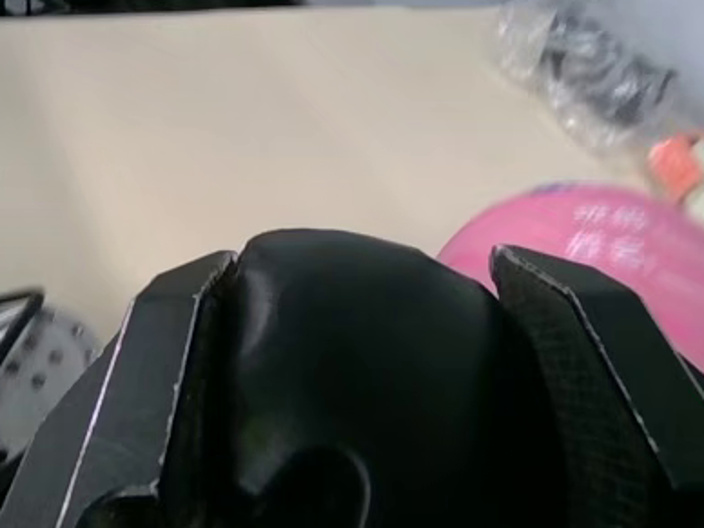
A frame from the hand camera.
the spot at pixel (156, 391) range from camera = 0.064 m
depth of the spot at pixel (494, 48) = 0.842 m
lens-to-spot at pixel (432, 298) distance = 0.084 m
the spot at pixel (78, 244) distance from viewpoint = 0.478 m
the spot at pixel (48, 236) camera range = 0.477 m
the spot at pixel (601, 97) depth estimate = 0.690 m
